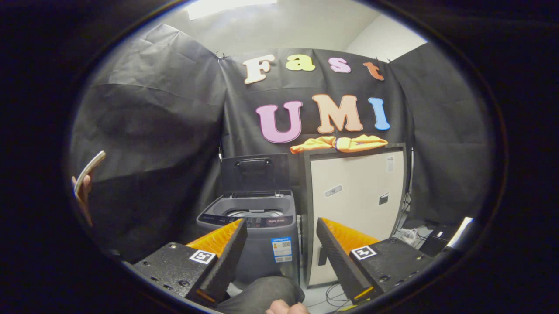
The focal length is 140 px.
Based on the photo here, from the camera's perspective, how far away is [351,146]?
1.070 feet

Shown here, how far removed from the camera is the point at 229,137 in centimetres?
88.5

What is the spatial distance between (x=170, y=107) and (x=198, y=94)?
0.24 meters

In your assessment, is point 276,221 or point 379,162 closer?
point 379,162

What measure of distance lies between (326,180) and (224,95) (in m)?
0.95

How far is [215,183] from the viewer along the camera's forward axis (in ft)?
2.69

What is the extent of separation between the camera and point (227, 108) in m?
0.87

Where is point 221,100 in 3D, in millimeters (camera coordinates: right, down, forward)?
(-417, -482, 826)

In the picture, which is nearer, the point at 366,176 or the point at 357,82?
the point at 366,176

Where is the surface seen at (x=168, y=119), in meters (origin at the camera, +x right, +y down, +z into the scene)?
(-0.481, -0.208, 0.434)

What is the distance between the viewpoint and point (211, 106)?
2.399 feet

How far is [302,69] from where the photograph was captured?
2.814ft

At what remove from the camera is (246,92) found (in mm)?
885

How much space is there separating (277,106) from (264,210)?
73.7cm

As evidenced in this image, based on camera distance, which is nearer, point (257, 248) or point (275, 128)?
point (257, 248)

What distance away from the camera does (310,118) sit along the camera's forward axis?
0.87 metres

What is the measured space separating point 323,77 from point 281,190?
95.1 centimetres
